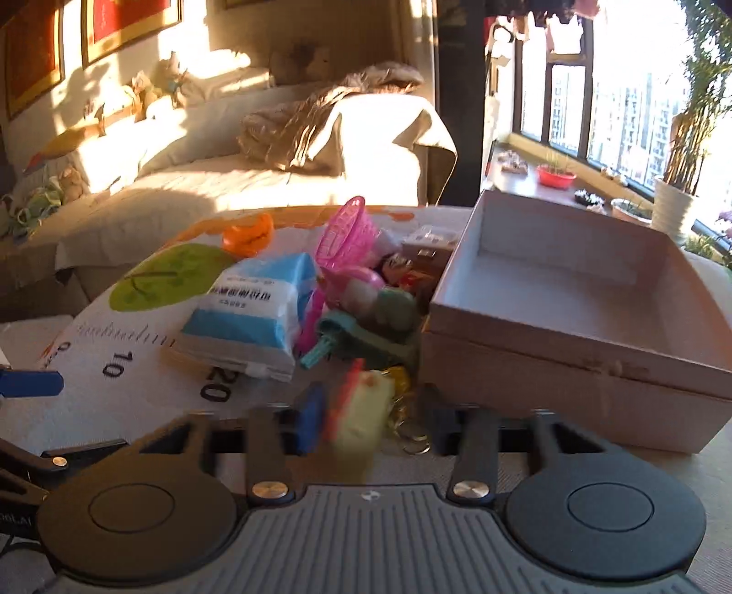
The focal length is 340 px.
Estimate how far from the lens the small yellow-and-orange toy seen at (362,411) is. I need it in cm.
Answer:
13.6
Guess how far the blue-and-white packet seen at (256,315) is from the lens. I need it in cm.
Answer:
19.4
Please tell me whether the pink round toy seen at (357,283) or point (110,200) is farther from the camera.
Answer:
point (110,200)
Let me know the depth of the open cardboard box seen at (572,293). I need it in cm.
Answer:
26.1
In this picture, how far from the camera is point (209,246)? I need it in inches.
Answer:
14.5
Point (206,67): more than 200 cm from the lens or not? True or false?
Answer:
False
